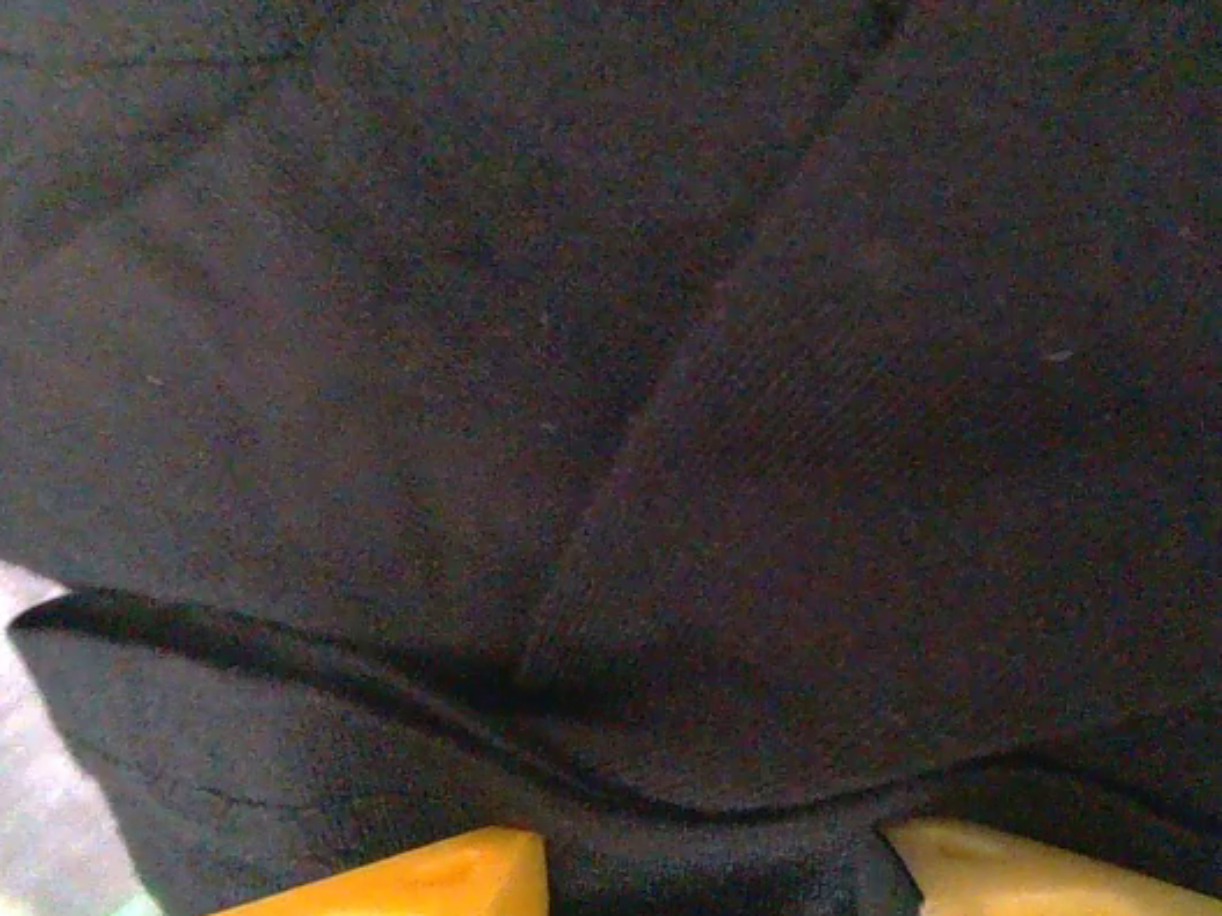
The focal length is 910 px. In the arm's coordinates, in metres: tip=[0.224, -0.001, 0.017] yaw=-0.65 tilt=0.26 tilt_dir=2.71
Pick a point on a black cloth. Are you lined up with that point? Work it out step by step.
Black cloth: pixel (659, 411)
Spot straight below the gripper: (702, 845)
Offset right in the image ≈ -0.005 m
Offset up in the image ≈ 0.045 m
Image right, in the arm's axes = (cos(yaw), sin(yaw)) = (cos(-0.65), sin(-0.65)) = (0.796, -0.605)
Image up, in the arm's axes = (-sin(yaw), cos(yaw)) = (0.605, 0.796)
Move = offset right · image right + offset up · image up = -0.005 · (0.796, -0.605) + 0.045 · (0.605, 0.796) = (0.023, 0.039) m
New position = tip + move = (0.224, -0.001) + (0.023, 0.039) = (0.247, 0.038) m
Distance to move = √(0.023² + 0.039²) = 0.045 m
Lined up (within 0.02 m)? 0.045 ≥ 0.02, so no
